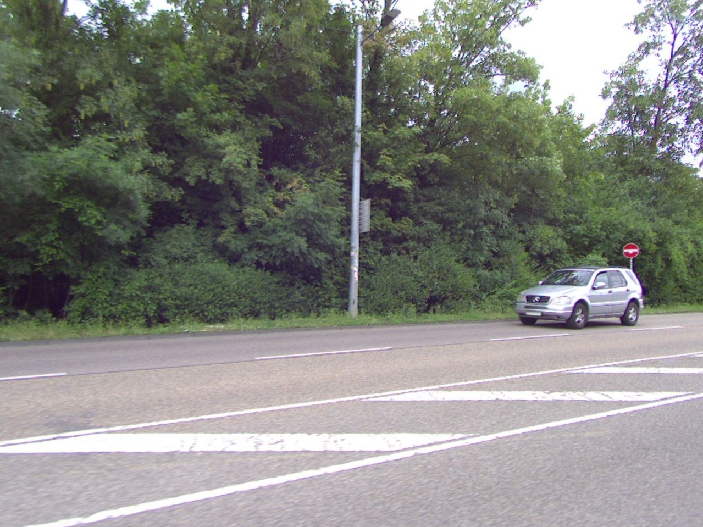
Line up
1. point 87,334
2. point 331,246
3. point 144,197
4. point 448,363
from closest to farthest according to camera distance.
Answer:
point 448,363 → point 87,334 → point 144,197 → point 331,246

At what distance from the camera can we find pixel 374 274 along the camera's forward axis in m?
17.1

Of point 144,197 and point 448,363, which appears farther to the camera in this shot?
point 144,197

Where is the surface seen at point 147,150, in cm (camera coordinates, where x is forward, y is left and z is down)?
(1472, 572, -305)

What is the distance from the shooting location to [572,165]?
26186mm

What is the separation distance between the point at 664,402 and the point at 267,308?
10.1 metres

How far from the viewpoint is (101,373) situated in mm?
7297

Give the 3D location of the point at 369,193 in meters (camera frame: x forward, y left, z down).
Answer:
(19.04, -0.59, -2.33)

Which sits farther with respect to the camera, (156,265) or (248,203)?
(248,203)

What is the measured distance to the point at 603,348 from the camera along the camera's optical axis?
10.6 meters

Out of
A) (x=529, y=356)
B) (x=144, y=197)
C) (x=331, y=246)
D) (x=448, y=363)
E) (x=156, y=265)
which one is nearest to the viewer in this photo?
(x=448, y=363)

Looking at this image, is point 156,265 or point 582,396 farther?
point 156,265

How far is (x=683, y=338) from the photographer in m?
12.1

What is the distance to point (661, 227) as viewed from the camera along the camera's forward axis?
2552 centimetres

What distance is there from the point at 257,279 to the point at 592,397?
9.39 meters

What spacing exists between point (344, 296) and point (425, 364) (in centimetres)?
803

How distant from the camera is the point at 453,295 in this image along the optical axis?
742 inches

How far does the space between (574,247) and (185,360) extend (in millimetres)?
20138

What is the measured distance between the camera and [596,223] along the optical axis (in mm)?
24044

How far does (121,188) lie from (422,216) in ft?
34.6

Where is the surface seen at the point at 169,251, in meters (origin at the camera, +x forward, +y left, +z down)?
(13.10, 4.56, -0.27)

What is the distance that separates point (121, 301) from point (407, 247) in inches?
378

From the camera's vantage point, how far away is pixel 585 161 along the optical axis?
3013 centimetres
